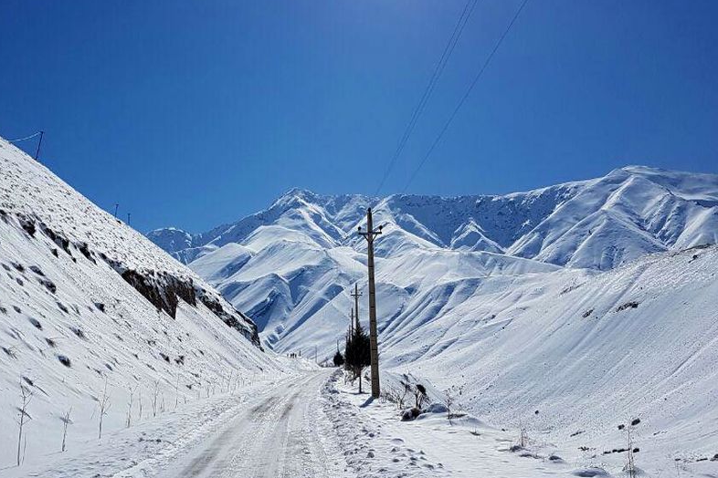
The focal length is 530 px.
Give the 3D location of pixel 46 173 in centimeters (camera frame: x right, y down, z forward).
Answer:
(-3162, -661, 5046)

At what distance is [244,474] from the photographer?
925 cm

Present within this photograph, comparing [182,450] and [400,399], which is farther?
[400,399]

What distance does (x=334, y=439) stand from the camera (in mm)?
13382

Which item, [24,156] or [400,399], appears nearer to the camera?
[400,399]

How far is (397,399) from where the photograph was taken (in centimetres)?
2624

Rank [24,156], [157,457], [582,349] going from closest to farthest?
1. [157,457]
2. [582,349]
3. [24,156]

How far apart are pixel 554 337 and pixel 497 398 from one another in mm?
8654

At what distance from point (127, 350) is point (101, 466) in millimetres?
16289

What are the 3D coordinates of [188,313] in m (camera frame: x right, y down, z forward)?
(-15.24, 6.66, 45.74)

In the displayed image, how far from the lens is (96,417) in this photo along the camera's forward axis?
48.5 ft

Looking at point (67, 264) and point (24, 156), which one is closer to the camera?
point (67, 264)

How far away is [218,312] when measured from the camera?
60.3 m

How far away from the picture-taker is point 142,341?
2791 cm

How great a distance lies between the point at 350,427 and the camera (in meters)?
15.0

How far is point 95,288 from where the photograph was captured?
28.4m

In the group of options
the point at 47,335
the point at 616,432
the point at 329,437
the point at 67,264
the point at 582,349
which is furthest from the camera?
the point at 582,349

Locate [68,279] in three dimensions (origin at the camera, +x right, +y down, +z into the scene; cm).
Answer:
(-1507, 212, 2590)

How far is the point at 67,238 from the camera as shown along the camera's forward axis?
104 feet

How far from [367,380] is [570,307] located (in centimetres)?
1831

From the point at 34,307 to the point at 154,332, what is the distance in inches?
500

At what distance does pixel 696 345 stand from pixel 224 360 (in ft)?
103

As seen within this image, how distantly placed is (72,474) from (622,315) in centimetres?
3534
